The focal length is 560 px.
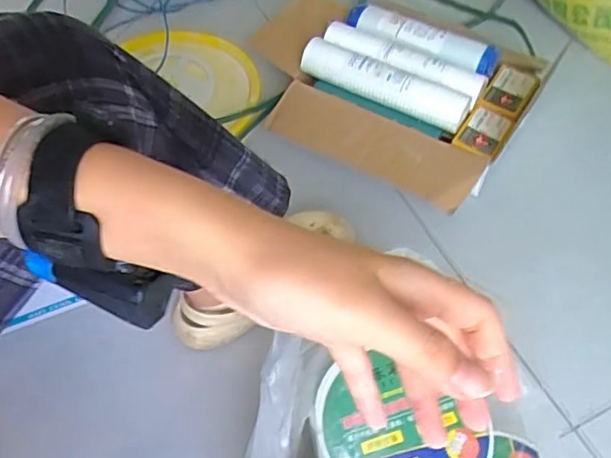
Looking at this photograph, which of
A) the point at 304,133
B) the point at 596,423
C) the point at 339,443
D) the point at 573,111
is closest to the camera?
the point at 339,443

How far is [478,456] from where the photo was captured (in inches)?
15.57

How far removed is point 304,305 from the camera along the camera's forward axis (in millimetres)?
196

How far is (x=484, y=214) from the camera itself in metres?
0.787

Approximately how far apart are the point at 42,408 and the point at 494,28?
3.260 ft

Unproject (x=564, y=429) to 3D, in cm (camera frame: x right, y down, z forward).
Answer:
(29.2, 22.6, 63.0)

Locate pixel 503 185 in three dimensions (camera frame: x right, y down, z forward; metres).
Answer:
(0.296, -0.065, 0.836)

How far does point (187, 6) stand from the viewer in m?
1.136

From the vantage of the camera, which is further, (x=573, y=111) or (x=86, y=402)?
(x=573, y=111)

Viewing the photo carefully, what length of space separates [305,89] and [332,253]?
69.5cm

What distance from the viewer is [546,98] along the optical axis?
97.2 cm

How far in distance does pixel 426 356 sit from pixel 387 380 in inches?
9.68

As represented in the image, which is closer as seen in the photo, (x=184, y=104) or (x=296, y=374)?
(x=184, y=104)

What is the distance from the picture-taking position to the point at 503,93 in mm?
863

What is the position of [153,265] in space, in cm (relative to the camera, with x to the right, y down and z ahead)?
(-6.6, 1.6, 24.2)

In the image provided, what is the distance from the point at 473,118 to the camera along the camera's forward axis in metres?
0.823

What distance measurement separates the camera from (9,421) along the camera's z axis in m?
0.671

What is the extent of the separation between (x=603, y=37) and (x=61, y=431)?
1067 mm

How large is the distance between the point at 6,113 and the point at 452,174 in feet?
2.060

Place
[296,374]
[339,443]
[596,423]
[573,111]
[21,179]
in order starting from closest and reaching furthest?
1. [21,179]
2. [339,443]
3. [296,374]
4. [596,423]
5. [573,111]

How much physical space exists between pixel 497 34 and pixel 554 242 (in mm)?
474

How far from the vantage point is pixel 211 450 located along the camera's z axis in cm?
65.7

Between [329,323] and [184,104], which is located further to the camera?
[184,104]
